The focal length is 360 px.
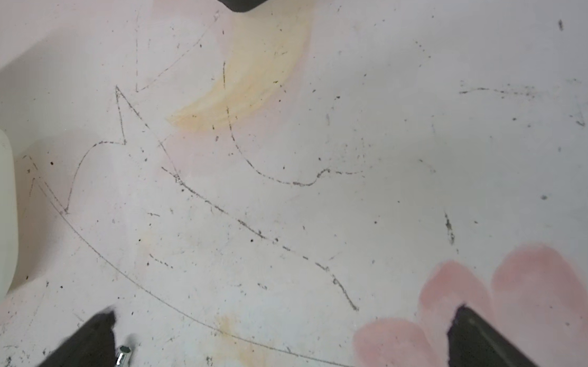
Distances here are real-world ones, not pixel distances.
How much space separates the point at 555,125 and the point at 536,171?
2.1cm

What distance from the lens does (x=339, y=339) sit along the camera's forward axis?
19.1 cm

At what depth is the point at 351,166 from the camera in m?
0.198

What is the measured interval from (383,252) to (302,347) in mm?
62

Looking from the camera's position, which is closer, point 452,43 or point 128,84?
point 452,43

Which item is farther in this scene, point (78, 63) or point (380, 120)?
point (78, 63)

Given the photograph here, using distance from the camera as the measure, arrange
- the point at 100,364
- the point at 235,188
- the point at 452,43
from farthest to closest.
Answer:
the point at 235,188 → the point at 452,43 → the point at 100,364

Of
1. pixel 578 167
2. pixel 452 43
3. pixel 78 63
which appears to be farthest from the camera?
pixel 78 63

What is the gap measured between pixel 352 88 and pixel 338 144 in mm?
32

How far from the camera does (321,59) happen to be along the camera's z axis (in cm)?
21.2

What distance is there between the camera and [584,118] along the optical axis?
0.161 metres

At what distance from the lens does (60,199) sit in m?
0.281

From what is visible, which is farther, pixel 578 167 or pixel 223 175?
pixel 223 175

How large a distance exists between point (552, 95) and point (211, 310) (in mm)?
206

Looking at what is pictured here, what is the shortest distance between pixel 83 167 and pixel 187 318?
14.5 centimetres

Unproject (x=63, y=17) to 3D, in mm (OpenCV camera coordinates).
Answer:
(-225, -151, 317)

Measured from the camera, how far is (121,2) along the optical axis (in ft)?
0.946

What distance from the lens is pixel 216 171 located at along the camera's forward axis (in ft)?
0.755

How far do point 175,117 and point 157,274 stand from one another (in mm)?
99

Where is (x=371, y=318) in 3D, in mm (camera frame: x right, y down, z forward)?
(37, 60, 186)

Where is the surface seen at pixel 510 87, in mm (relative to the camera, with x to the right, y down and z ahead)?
(105, -44, 172)

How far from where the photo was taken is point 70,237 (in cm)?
27.2

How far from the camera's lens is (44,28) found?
326 millimetres
